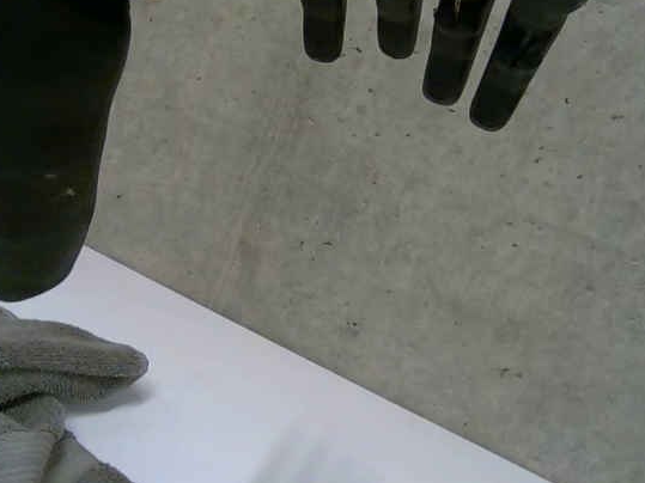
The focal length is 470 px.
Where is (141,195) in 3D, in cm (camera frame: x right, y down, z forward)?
(-28.5, -7.3, 73.0)

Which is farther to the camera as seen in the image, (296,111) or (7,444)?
(296,111)

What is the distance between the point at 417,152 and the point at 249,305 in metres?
0.326

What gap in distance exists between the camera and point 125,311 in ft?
2.008

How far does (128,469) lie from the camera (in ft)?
1.305

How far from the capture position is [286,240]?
677mm

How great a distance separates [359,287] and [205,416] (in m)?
0.269

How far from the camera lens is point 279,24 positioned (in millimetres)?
644

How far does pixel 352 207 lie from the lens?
64.8 centimetres

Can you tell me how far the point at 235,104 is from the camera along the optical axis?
0.674 meters

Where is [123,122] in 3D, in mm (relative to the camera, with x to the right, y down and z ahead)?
(-313, -188, 725)

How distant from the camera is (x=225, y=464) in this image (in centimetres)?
44.6

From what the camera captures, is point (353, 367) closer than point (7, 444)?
No

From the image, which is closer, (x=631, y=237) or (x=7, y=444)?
(x=7, y=444)

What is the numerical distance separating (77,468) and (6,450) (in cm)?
5.0

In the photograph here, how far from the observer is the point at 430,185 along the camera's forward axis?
619 millimetres

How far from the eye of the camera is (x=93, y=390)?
40.9 centimetres

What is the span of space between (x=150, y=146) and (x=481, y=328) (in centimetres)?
54.8

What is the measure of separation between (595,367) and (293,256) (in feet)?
1.342

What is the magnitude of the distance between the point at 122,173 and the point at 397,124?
43.5cm

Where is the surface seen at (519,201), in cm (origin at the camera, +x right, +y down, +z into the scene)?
(24.5, -5.0, 59.4)
